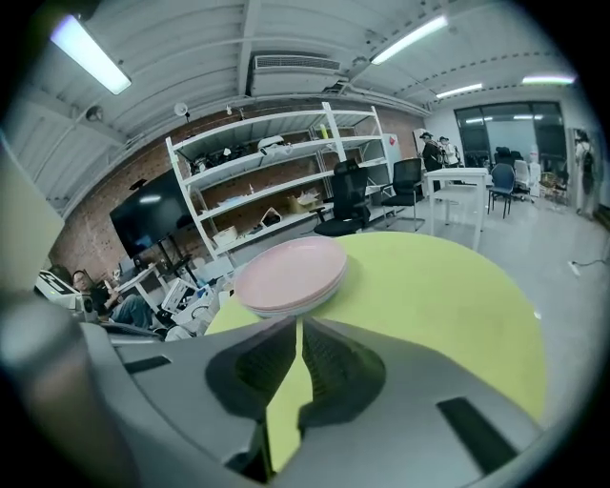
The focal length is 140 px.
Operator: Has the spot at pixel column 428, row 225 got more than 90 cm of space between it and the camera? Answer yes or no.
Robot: Yes
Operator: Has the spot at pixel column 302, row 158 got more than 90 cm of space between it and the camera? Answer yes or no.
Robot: Yes
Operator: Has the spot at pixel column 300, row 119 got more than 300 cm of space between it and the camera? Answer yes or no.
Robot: No
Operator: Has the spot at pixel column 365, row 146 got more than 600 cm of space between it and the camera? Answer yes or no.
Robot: No
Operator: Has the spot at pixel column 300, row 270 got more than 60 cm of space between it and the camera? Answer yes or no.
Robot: No
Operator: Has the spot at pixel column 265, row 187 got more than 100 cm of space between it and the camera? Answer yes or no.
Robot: Yes
